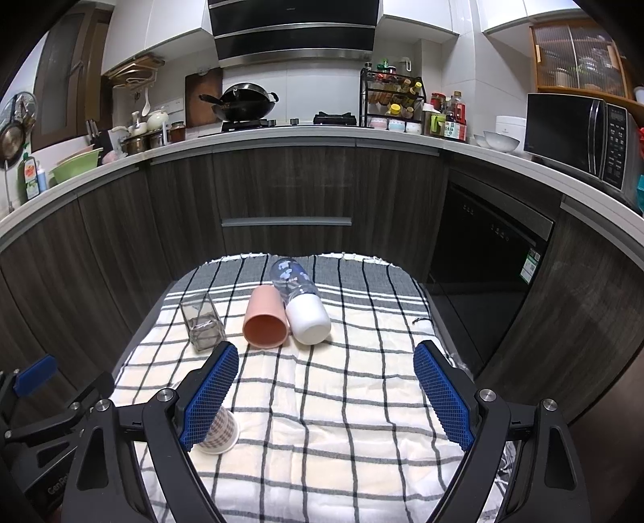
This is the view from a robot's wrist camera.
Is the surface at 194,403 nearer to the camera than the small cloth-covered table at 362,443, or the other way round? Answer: The surface at 194,403 is closer.
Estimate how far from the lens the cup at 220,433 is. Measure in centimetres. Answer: I'd say 23.1 cm.
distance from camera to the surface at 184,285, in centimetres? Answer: Somewhere near 54.1 cm.
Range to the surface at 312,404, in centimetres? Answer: It's 31.4 cm away.
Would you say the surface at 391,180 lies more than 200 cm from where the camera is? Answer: nope
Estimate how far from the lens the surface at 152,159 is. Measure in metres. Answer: Somewhere near 0.842 m.
